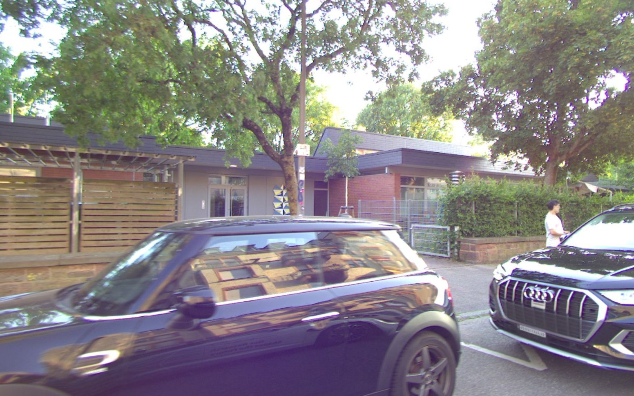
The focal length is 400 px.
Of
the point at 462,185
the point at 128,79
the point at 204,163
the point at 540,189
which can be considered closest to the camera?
the point at 128,79

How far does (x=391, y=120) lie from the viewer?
66.1 metres

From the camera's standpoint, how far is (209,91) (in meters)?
6.27

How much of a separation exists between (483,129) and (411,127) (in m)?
52.2

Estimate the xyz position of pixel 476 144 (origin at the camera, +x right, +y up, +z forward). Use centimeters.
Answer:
(2650, 856, 6722)

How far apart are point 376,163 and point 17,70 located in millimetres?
15724

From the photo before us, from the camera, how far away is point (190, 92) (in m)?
6.30

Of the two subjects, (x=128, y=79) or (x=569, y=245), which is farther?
(x=128, y=79)

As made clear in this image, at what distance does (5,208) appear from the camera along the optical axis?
7.25 metres

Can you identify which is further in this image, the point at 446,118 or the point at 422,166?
the point at 446,118

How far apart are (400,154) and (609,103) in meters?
7.84

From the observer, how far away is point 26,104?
42.1m

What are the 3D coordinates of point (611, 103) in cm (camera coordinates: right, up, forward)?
(1012, 311, 1394)

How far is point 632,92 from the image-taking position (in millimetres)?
12028

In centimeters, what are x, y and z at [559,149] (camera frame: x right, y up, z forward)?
(930, 179, 1553)

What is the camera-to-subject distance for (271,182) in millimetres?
21533

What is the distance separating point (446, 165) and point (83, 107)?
657 inches

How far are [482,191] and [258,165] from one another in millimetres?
12406

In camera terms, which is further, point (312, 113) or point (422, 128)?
point (422, 128)

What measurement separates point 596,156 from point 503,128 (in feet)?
22.9

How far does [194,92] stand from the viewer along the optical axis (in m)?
6.78

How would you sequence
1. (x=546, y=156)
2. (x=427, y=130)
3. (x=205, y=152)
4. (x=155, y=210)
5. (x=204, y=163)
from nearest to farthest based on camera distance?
(x=155, y=210)
(x=546, y=156)
(x=205, y=152)
(x=204, y=163)
(x=427, y=130)

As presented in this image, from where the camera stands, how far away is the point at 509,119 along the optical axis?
609 inches
